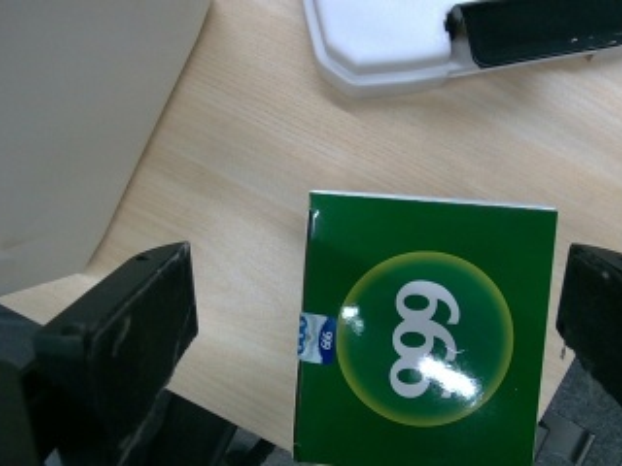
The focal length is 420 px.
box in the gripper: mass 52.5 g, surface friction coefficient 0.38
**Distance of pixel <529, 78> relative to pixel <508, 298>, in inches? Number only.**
4.9

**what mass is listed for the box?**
The listed mass is 52.5 g.

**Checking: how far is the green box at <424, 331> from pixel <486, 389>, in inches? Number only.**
1.0

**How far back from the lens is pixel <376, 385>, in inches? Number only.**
5.1

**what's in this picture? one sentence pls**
A green box with 999 printed in a circle sits on a light wood-look surface between two black gripper fingers, with a white and black object at the top and a plain pale panel on the left.

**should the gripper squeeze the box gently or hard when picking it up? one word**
Gently

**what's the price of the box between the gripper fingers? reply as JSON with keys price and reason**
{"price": null, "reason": "can't tell the price from the photo"}

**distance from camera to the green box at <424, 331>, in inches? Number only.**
5.0

